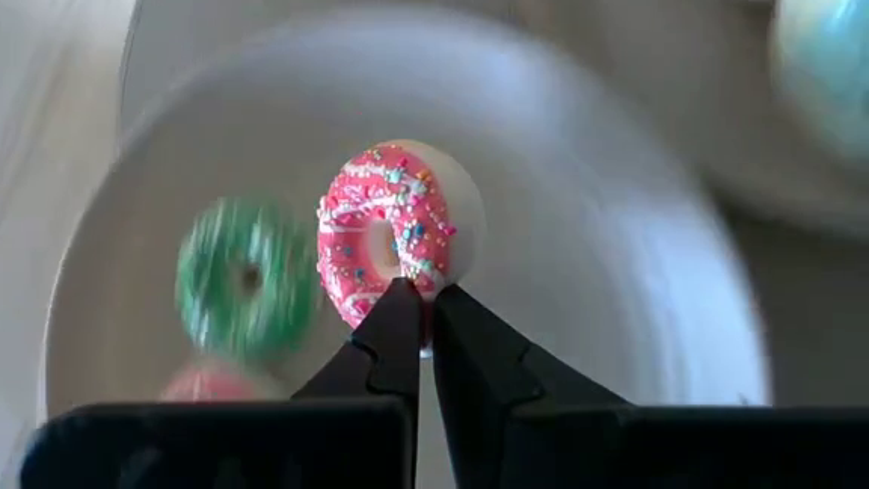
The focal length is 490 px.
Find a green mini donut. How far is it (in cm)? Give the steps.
Location: (246, 284)
Opposite edges: (233, 358), (262, 206)
Size in pixels = √((262 - 233)² + (358 - 206)²) = 155 px
Real size ≈ 5.1 cm
Distance = focal length × real size / size in pixels = 490 × 5.1 / 155 = 16.1 cm
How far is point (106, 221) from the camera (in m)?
0.164
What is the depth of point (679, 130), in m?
0.133
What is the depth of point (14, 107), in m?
0.231
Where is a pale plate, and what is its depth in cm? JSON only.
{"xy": [616, 0], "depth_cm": 14.9}
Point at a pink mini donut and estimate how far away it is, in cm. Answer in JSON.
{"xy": [402, 204], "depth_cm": 10.5}
